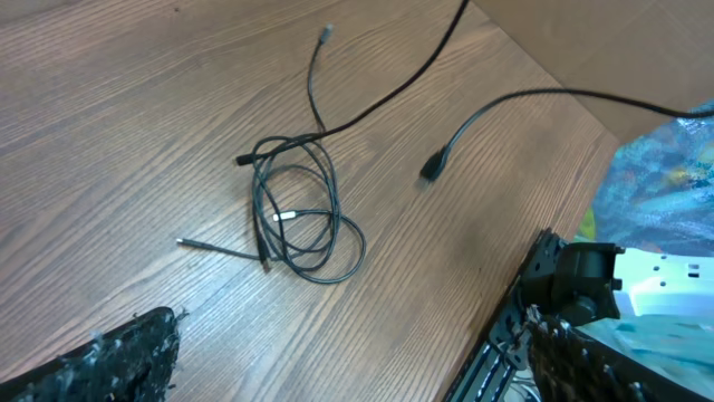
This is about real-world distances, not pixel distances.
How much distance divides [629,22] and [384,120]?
0.55m

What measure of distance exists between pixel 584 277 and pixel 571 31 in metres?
0.62

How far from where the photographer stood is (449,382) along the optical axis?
1.554 feet

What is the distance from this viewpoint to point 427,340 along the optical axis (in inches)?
19.16

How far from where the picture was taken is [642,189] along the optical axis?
0.90m

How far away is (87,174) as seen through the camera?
16.74 inches

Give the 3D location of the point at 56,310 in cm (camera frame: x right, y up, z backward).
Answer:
(-30.6, -11.1, -36.4)

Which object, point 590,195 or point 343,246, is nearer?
point 343,246

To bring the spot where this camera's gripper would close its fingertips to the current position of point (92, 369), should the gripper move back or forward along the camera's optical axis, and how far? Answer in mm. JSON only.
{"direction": "back", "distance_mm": 29}

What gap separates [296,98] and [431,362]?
1.421ft

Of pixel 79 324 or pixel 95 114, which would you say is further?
pixel 95 114

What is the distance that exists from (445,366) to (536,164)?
1.430 feet

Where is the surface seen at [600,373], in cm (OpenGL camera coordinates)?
(4.7, -3.3, -6.9)

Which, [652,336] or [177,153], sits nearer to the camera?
[177,153]

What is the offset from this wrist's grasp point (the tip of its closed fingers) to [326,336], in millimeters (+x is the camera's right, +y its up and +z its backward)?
(-38, -132, -349)

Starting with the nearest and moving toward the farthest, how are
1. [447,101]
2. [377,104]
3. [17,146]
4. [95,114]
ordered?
[17,146], [95,114], [377,104], [447,101]

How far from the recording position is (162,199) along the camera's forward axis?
1.454 ft

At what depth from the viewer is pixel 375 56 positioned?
67.7 centimetres

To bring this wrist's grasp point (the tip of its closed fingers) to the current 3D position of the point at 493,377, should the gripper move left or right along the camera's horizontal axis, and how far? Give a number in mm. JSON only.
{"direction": "right", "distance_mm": 181}

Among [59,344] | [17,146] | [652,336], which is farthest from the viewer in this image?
[652,336]

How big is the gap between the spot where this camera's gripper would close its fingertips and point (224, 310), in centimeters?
36.8

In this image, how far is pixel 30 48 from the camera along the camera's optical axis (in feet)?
1.52

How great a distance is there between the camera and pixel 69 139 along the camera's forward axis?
0.43 meters

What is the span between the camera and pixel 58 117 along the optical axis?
1.444ft

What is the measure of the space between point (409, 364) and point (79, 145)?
1.613 feet

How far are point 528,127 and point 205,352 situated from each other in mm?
700

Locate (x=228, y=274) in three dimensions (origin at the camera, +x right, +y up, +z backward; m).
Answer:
(-0.156, -0.087, -0.434)
